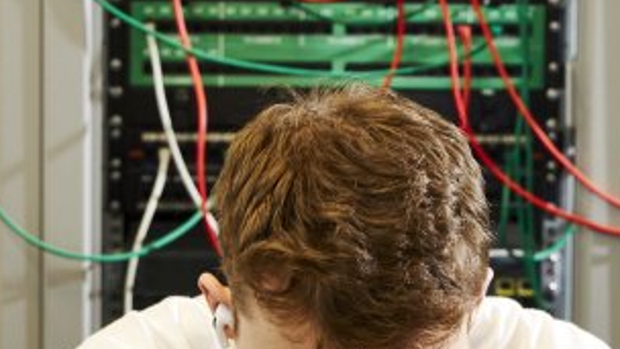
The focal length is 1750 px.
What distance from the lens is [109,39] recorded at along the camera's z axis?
2750 mm

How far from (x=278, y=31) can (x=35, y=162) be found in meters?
0.43

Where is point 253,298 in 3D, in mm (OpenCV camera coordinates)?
(-41, 91, 1294)

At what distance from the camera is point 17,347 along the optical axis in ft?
8.83

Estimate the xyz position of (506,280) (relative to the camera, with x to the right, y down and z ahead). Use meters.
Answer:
(0.31, 0.17, 2.79)

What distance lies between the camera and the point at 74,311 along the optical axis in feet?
8.79

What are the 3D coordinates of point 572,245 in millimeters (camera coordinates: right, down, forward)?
(412, 113, 2733)

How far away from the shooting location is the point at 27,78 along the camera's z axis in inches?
104

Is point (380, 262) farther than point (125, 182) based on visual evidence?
No

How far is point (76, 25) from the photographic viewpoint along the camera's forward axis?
8.61 ft

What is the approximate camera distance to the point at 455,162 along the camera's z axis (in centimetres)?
132

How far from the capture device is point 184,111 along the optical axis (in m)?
2.76

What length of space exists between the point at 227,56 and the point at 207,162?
176mm

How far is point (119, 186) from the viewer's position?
9.11ft

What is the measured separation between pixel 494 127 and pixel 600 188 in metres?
0.21

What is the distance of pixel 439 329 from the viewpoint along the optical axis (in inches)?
49.6

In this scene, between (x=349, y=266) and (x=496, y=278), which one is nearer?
(x=349, y=266)

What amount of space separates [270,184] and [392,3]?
4.88 feet

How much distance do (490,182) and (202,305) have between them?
1.20 meters

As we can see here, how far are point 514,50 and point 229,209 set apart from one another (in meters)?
1.47

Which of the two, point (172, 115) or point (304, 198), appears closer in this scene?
point (304, 198)
